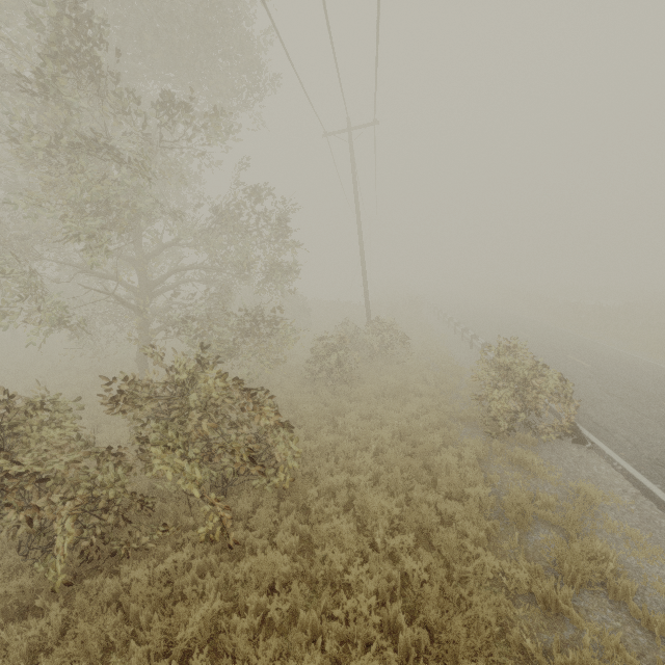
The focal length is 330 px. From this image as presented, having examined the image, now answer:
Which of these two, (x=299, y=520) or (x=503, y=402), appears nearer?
(x=299, y=520)

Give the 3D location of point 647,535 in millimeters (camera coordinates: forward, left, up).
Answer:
(6250, -5928, -3818)

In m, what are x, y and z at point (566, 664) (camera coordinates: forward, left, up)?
(4.23, -2.98, -4.22)

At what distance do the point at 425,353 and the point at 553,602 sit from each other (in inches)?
554

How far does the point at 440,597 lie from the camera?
4.99m

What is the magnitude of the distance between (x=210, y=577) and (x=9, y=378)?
1596 cm

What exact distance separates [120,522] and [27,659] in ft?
5.98

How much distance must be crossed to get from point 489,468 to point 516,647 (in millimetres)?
4177

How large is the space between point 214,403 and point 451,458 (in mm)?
5822

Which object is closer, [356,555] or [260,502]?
[356,555]

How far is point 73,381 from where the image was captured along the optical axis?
46.4 ft

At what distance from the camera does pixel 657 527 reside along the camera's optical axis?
6.50 metres

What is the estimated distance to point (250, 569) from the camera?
5.83m

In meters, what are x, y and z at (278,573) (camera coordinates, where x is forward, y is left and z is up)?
(5.61, 0.90, -4.06)

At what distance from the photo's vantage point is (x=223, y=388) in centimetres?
605

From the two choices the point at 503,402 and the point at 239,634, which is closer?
the point at 239,634

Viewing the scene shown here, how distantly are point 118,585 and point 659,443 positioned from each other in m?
12.9

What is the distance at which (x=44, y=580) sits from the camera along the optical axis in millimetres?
5480

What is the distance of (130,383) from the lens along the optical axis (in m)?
5.68

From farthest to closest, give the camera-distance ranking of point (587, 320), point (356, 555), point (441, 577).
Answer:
point (587, 320), point (356, 555), point (441, 577)

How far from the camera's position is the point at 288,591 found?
556 cm

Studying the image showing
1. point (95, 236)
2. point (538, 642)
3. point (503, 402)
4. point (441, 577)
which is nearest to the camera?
point (538, 642)
